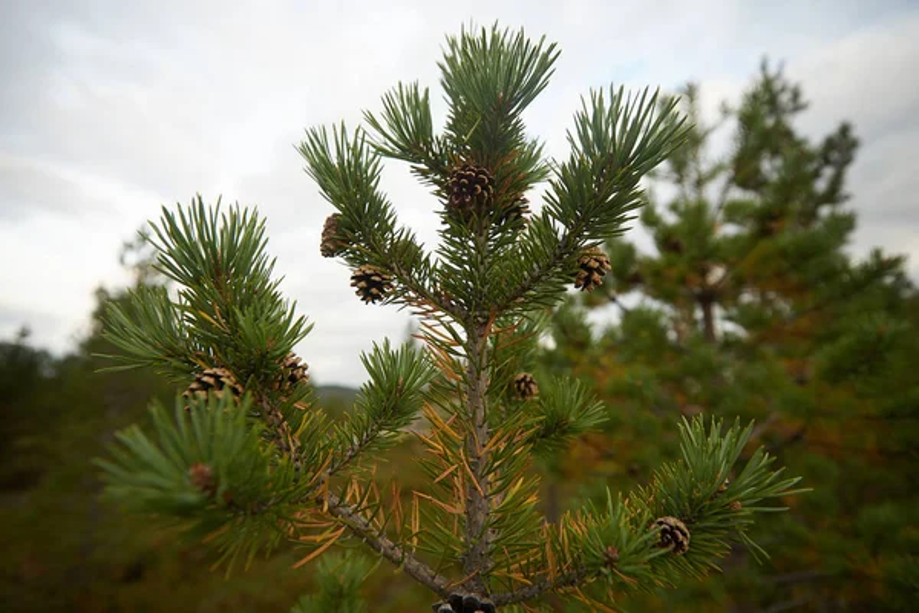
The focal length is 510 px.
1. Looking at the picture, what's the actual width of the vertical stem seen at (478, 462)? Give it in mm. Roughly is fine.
16
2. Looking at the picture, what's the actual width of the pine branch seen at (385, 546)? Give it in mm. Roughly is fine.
13
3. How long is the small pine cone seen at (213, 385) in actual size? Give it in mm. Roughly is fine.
39
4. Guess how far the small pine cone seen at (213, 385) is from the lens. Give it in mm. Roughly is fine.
335
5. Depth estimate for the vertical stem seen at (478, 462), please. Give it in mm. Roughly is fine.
449
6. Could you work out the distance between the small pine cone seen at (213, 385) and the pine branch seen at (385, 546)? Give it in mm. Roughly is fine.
180
